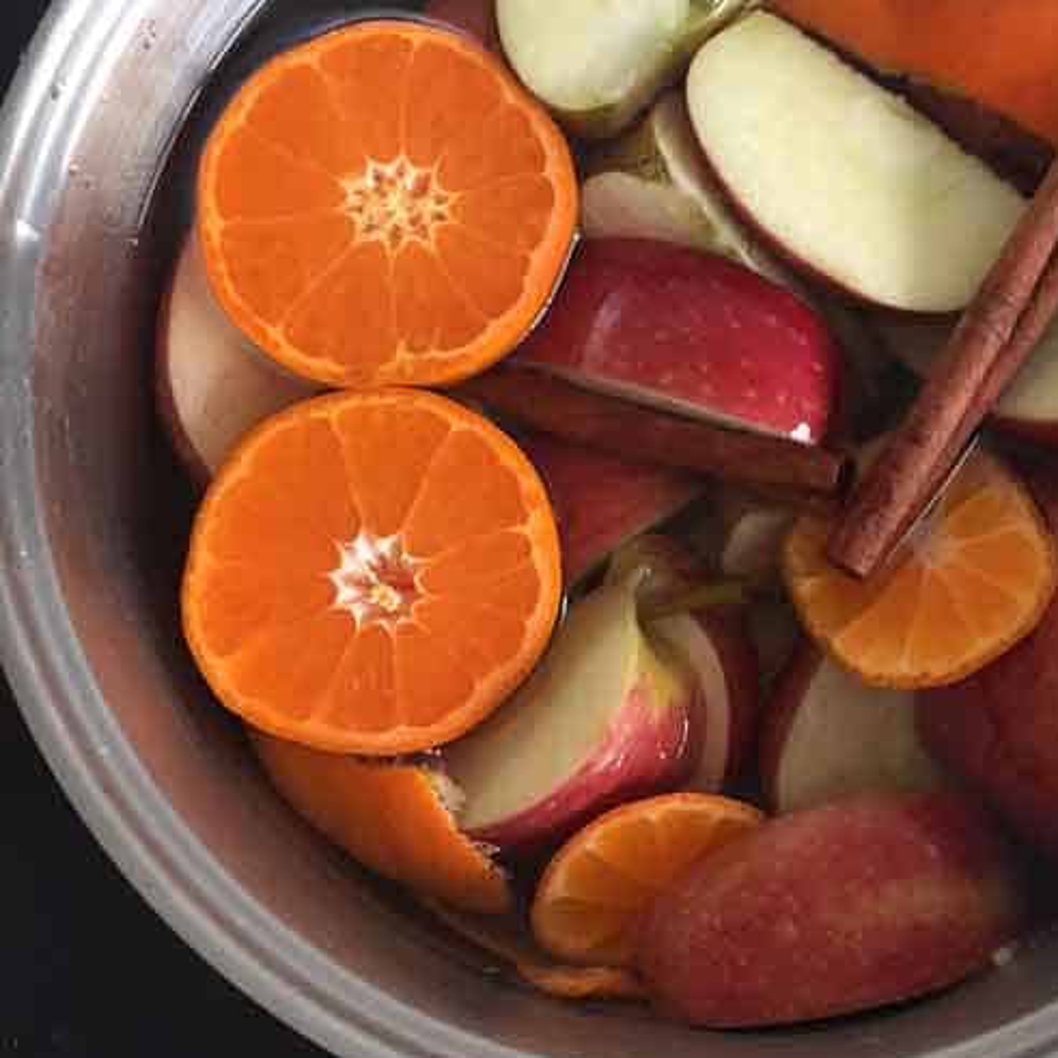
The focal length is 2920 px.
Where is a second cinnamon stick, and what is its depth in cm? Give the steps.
Location: (656, 434)
Endpoints: (462, 386), (841, 481)
Span in pixels = sqrt((841 - 462)^2 + (481 - 386)^2) = 391 px
Physical span ≈ 5.8 cm
Depth = focal length * physical span / span in pixels = 2920 * 5.8 / 391 = 43.3 cm
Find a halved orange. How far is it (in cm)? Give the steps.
Location: (384, 205)
Endpoints: (199, 223), (574, 192)
Span in pixels = sqrt((574 - 199)^2 + (223 - 192)^2) = 376 px
Physical span ≈ 5.5 cm
Depth = focal length * physical span / span in pixels = 2920 * 5.5 / 376 = 42.7 cm
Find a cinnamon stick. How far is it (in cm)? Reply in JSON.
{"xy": [1022, 289], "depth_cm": 42.5}
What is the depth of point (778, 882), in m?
0.410
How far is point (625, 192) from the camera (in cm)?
43.9
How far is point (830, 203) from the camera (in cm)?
43.4
